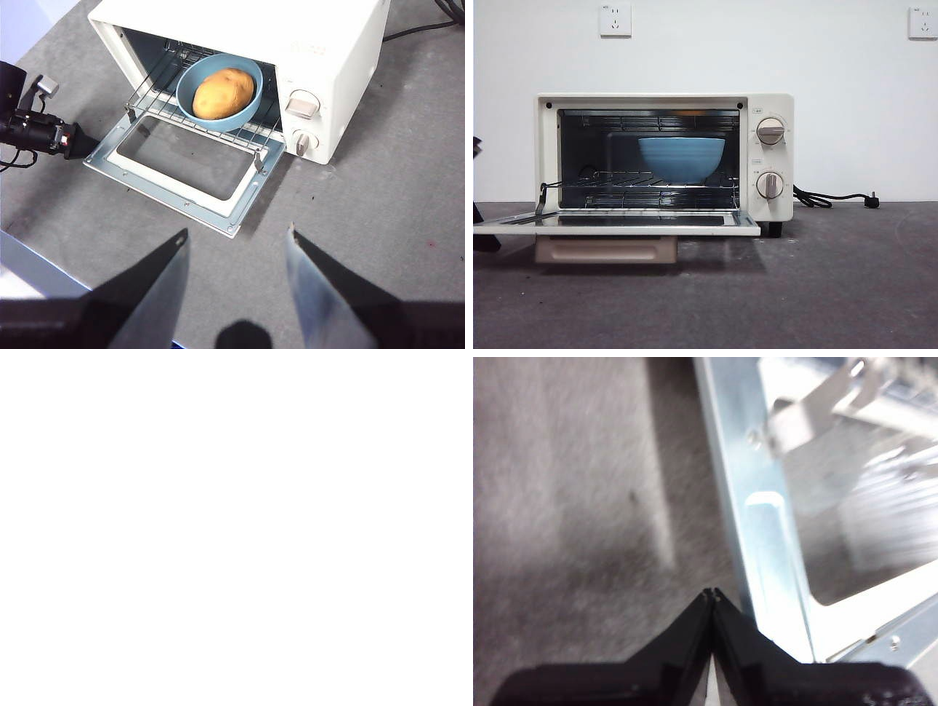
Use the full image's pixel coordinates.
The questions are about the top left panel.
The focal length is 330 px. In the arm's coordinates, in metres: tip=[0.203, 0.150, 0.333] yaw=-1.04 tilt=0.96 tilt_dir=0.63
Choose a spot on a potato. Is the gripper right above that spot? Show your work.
Potato: pixel (223, 94)
Where the gripper would land: (274, 340)
Error right in the image: about -0.044 m
Error up in the image: about 0.266 m
Image right, in the arm's axes = (cos(yaw), sin(yaw)) = (cos(-1.04), sin(-1.04)) = (0.506, -0.862)
Image up, in the arm's axes = (-sin(yaw), cos(yaw)) = (0.862, 0.506)
Move = error right * image right + error up * image up = -0.044 * (0.506, -0.862) + 0.266 * (0.862, 0.506) = (0.207, 0.173) m
New position = tip + move = (0.203, 0.150) + (0.207, 0.173) = (0.410, 0.323) m
Distance to move = sqrt(0.207^2 + 0.173^2) = 0.270 m
Lined up (within 0.02 m)? 0.270 >= 0.02, so no
